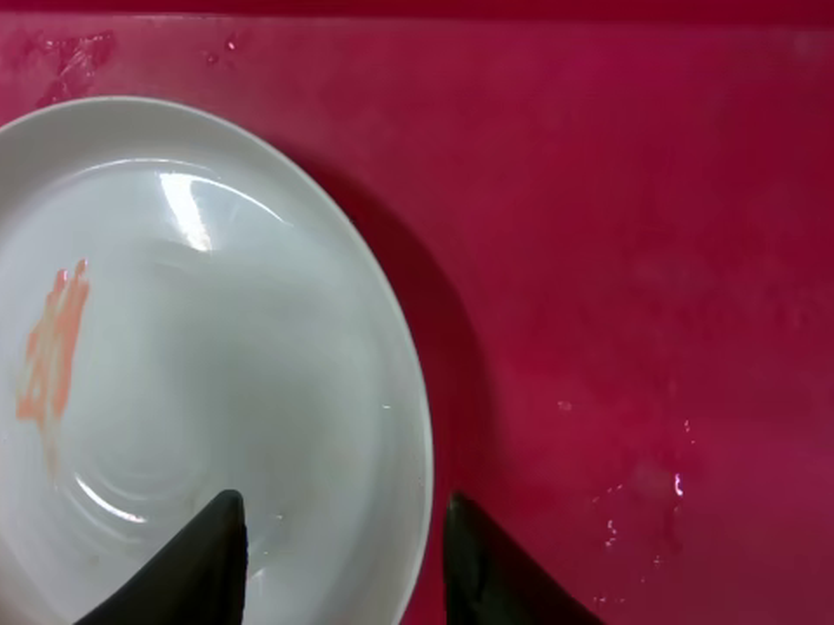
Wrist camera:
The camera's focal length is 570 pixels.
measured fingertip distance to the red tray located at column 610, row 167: 10 centimeters.
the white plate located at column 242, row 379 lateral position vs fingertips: Left: 3 centimeters.
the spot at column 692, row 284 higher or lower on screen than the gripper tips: Higher.
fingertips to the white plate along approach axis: 7 centimeters.
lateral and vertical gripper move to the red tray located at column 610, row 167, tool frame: Right: 6 centimeters and up: 5 centimeters.
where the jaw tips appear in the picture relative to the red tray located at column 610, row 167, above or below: Below.
